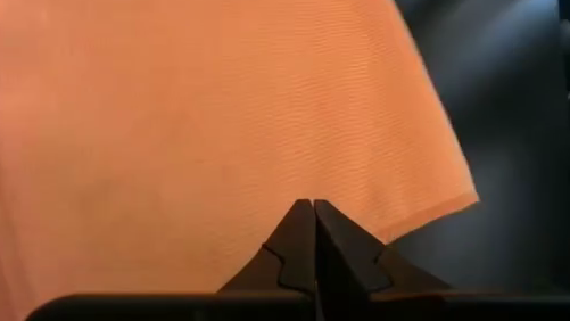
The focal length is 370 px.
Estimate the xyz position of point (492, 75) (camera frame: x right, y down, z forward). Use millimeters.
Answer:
(137, -56, 243)

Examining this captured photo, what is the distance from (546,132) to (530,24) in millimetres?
98

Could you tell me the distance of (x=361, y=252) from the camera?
0.07m

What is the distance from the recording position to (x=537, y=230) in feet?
0.72

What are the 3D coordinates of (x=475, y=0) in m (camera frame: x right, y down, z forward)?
(0.136, -0.115, 0.263)

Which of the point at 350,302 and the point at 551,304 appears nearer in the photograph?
the point at 551,304

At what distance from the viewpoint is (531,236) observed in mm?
214

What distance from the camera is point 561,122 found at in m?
0.27

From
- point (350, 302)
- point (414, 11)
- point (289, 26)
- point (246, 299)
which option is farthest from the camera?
point (414, 11)

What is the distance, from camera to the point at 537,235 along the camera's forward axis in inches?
8.55

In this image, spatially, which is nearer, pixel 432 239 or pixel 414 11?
pixel 432 239

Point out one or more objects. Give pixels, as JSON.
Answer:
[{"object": "towel", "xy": [174, 106]}]

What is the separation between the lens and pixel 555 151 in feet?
0.83

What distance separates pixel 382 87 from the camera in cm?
18.5

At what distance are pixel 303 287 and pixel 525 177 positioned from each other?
222 millimetres

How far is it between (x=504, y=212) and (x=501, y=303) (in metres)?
0.20

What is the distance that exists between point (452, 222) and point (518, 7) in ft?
0.70

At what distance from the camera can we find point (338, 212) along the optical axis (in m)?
0.10
